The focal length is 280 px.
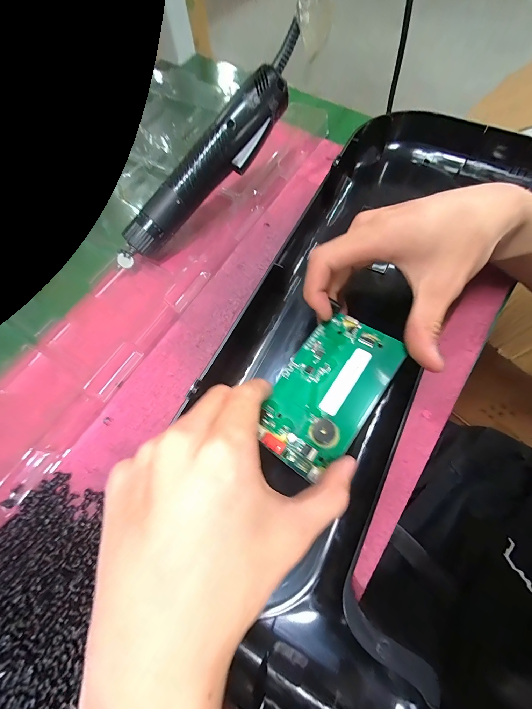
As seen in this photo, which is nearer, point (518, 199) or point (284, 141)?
point (518, 199)

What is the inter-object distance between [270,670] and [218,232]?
1.137 ft

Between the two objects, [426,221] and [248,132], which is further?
[248,132]

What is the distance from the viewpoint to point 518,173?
28.7 cm

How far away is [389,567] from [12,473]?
1.240 feet

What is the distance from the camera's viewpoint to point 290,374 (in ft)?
0.634

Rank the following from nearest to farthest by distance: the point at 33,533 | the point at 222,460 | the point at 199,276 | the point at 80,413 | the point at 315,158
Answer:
the point at 222,460, the point at 33,533, the point at 80,413, the point at 199,276, the point at 315,158

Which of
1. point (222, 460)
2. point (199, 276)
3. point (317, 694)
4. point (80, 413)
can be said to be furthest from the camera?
point (199, 276)

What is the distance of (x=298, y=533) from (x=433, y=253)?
0.171 m

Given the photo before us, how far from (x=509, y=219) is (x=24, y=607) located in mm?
380

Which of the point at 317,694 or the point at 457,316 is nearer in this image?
the point at 317,694

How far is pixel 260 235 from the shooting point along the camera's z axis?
297 millimetres

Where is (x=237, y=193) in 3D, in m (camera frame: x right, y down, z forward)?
(-0.030, -0.173, 0.300)

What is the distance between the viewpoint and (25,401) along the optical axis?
24.6cm

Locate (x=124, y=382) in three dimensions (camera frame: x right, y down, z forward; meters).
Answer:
(-0.123, 0.024, 0.242)

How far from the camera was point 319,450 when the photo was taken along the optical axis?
167 mm

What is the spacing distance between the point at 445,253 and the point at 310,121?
11.61 inches

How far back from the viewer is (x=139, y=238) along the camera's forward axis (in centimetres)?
25.8

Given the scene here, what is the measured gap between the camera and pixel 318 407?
178mm

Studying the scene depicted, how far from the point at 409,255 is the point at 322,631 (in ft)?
0.772

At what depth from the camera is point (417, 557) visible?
0.314 meters

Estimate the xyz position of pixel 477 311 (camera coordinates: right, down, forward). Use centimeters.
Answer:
(19.1, -3.9, 25.2)

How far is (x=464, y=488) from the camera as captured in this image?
1.138 ft
